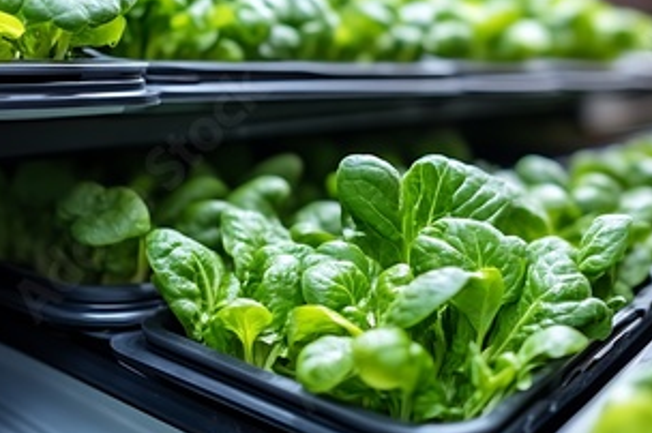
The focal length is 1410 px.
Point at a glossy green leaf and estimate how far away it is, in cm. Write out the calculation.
Position in the image: (189, 277)
Endpoints: (155, 230), (213, 311)
Size in pixels = √((213 - 155)² + (311 - 230)²) = 100 px
Physical size ≈ 5.3 cm
Depth = focal length × physical size / size in pixels = 1410 × 5.3 / 100 = 74.7 cm
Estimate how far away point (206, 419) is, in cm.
72.5
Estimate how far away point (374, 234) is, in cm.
76.9
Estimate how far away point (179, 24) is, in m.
0.890
